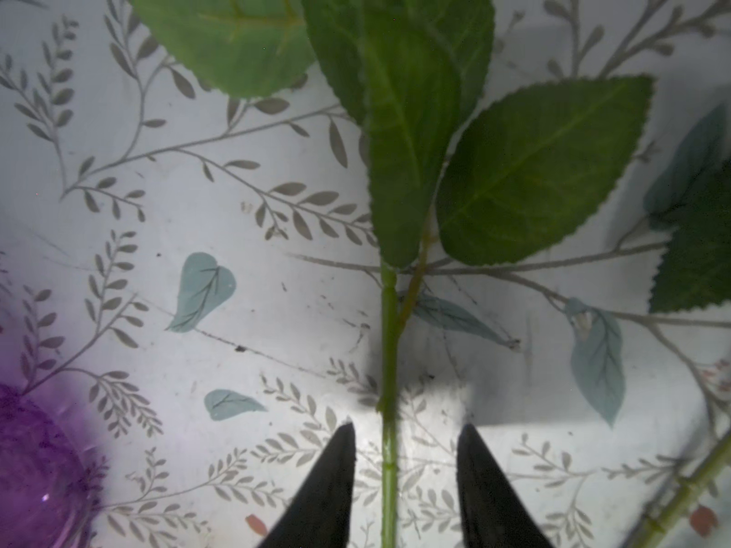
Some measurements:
Is the green leafy rose stem located at column 653, row 528 on the left or right of the gripper as seen in the photo?
right
